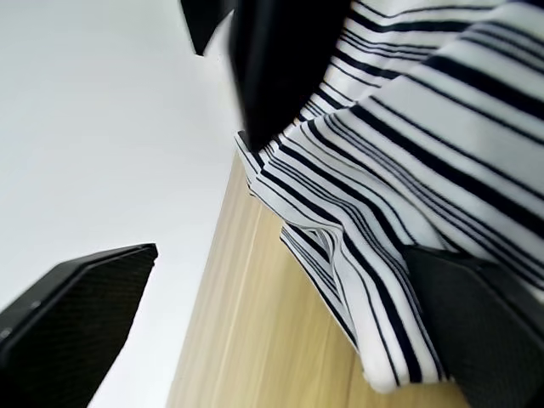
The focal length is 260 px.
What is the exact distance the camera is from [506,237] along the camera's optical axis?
0.074 m

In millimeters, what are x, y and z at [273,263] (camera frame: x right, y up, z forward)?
(-4, -39, 247)

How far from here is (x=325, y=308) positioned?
151 millimetres

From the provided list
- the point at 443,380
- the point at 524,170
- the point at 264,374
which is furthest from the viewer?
the point at 264,374

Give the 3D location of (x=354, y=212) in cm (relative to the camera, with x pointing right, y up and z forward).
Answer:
(3.6, 0.5, 11.9)

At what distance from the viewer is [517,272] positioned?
74 mm

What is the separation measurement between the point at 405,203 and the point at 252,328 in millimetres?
212

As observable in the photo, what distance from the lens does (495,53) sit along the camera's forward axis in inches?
3.12

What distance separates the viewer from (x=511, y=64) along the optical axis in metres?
0.076

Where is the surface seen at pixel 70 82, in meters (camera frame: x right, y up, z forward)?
(-0.500, 0.341, 0.619)

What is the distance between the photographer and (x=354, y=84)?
0.143 m

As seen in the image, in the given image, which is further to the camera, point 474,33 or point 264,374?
point 264,374

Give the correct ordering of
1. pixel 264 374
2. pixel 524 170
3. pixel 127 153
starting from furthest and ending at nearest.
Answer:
pixel 127 153 → pixel 264 374 → pixel 524 170

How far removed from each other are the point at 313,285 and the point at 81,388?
130 millimetres

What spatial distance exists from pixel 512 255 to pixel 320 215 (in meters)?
0.082

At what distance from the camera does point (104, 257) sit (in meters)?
0.068

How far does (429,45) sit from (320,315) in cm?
14.8

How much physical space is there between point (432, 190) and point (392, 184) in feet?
0.054

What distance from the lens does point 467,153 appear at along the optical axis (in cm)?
7.4

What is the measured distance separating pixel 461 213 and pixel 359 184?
0.164 feet

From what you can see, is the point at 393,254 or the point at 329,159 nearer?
the point at 393,254

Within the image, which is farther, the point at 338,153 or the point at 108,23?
the point at 108,23

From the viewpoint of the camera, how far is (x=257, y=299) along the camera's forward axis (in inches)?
10.38
